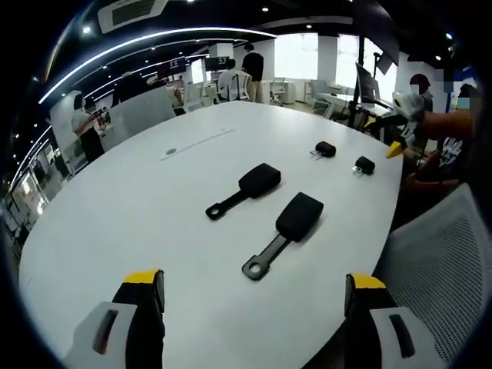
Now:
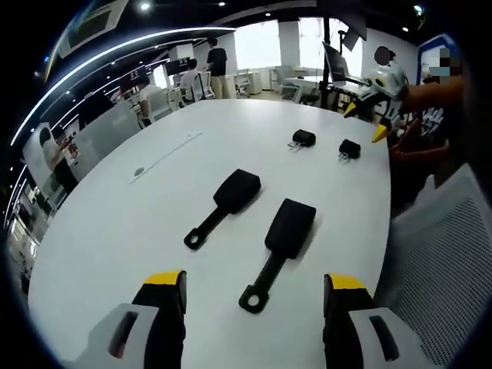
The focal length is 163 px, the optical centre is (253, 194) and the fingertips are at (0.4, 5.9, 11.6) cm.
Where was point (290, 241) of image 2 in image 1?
[297, 227]
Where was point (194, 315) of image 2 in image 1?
[198, 278]
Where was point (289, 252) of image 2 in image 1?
[294, 236]
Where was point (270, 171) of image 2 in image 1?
[292, 171]
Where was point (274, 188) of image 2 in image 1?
[291, 184]
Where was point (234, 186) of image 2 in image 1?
[257, 176]
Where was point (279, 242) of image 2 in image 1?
[287, 226]
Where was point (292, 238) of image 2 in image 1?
[299, 224]
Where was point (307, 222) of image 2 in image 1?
[314, 214]
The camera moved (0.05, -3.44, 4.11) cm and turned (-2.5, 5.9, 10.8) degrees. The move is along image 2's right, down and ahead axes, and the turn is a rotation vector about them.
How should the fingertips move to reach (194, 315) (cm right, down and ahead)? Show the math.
Match in image 1: (198, 278)
Lens distortion: too large to triangulate
Depth by eye ≈ 15.7 cm
Right of the camera ≈ -7.6 cm
Down from the camera ≈ 15.5 cm
From the fingertips = (right, down, depth) − fingertips = (-7.6, 15.5, 15.7) − (0.4, 5.9, 11.6) = (-8.0, 9.6, 4.1) cm
Would the fingertips close on that exact spot? no
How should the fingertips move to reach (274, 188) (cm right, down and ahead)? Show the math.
Match in image 1: (291, 184)
Lens distortion: small
With the camera's turn undone = (291, 184) rotated by (2.5, -5.9, -10.8) degrees = (271, 172)
Parallax in y = 172 − 188 = -16 px
Pixels from centre = 172 − 194 = -22 px
Depth = (focal length × move down − pixels from centre × move ahead) ÷ parallax = (163 × (-3.44) − (-22) × 4.11) ÷ (-16) = (-560.72 − (-90.42)) ÷ (-16) = -470.3 ÷ (-16) = 29.4 cm
Right of the camera = (x − centre x) × depth ÷ focal length = (274 − 253) × 29.4 ÷ 163 = 3.8 cm
Down from the camera = (y − centre y) × depth ÷ focal length = (188 − 194) × 29.4 ÷ 163 = -1.1 cm
From the fingertips = (right, down, depth) − fingertips = (3.8, -1.1, 29.4) − (0.4, 5.9, 11.6) = (3.4, -7.0, 17.8) cm
Would the fingertips close on that exact spot? no
